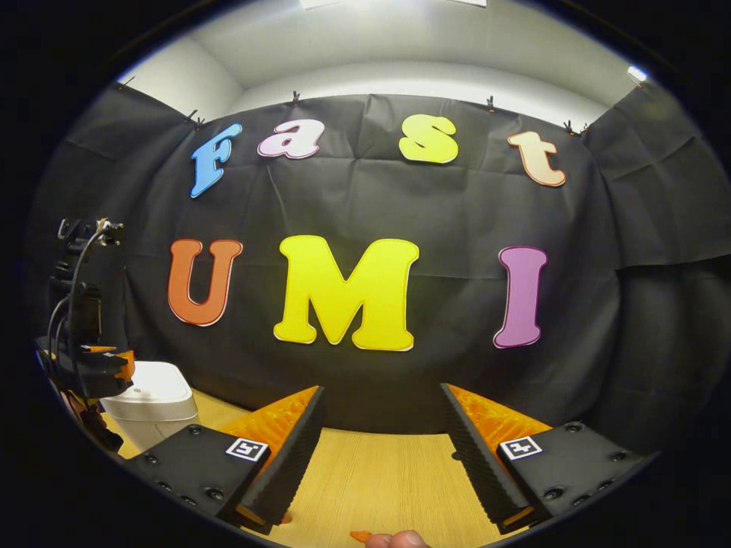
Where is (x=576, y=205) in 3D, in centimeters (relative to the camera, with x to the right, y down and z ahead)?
(73.0, -28.7, 57.7)

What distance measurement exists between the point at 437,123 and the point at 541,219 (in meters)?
0.542

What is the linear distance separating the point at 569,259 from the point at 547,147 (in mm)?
570

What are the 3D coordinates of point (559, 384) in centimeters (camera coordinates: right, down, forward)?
(59.5, 38.8, 49.7)

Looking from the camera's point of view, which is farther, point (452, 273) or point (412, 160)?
point (412, 160)

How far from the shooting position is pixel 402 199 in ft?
2.123

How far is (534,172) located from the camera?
0.641 metres

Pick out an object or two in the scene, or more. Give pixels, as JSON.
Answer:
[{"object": "bin", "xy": [150, 399]}, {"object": "wooden table", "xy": [382, 471]}]

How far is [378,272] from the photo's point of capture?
58.9 cm

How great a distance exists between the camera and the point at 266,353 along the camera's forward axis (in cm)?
59.7

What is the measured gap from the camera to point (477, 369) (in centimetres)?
54.6

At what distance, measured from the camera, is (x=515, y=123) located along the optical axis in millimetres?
702

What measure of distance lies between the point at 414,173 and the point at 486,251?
34.0 cm

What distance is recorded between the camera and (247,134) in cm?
73.9

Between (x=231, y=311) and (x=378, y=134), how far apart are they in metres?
0.794

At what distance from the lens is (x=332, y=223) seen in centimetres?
63.1

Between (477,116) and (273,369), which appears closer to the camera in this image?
(273,369)

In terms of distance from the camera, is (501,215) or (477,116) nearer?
(501,215)
